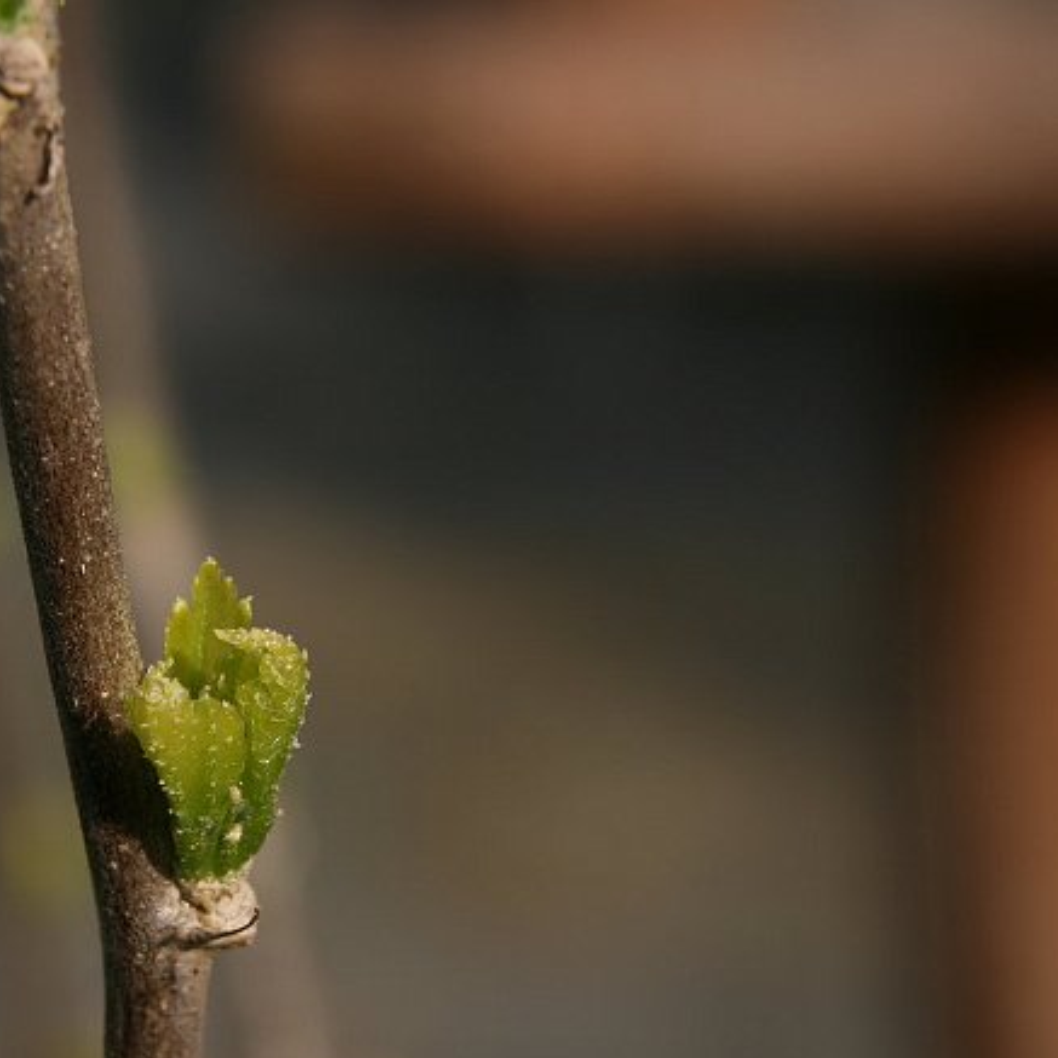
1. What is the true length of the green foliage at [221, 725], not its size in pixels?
close to 0.5 in
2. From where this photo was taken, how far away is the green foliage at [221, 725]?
I'd say 5.3 in.
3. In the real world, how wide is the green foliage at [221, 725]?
Close to 0.3 in.
